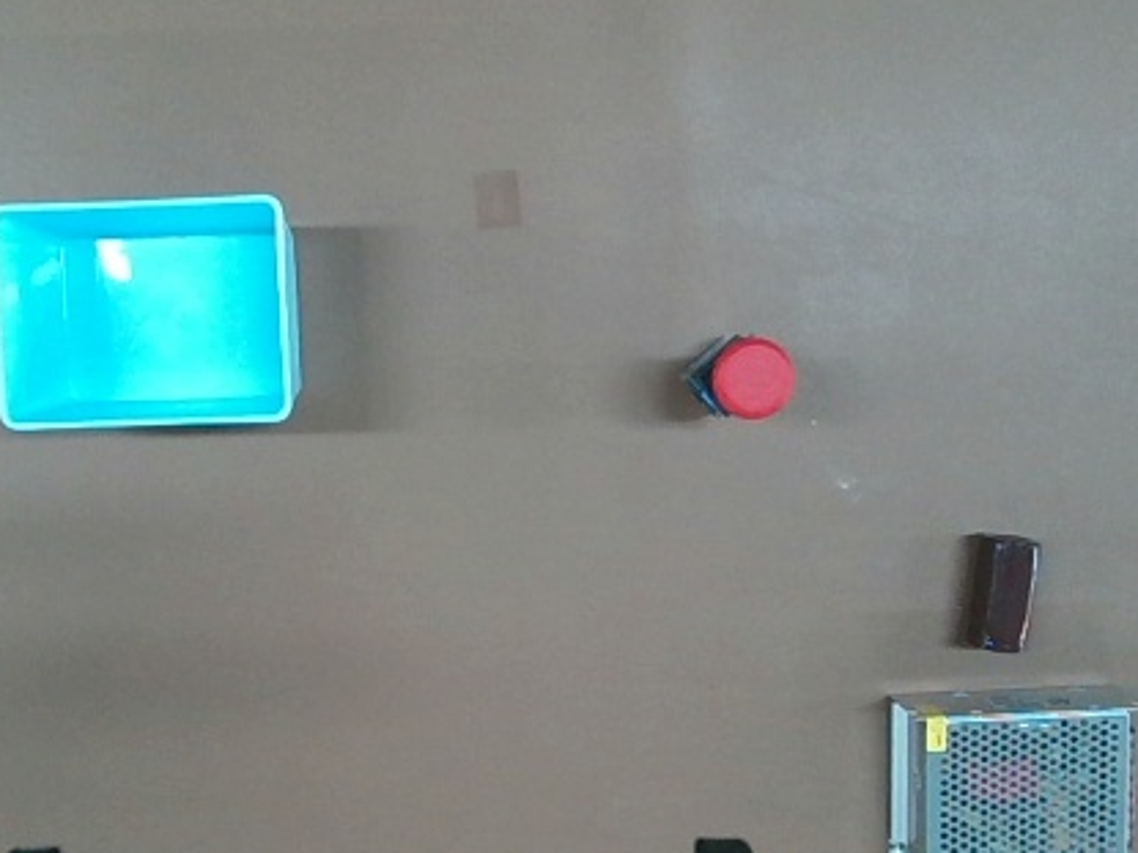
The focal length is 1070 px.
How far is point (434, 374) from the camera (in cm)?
58.1
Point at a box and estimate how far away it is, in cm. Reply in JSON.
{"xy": [143, 314], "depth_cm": 57.8}
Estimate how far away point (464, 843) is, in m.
0.61
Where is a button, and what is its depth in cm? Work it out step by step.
Pixel: (747, 377)
Endpoints: (740, 335), (740, 418)
Span in the image = 418 - 335 = 83 px
Physical span: about 3.9 cm
Depth = focal length * physical span / span in the image = 1070 * 3.9 / 83 = 50.3 cm
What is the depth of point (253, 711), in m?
0.60
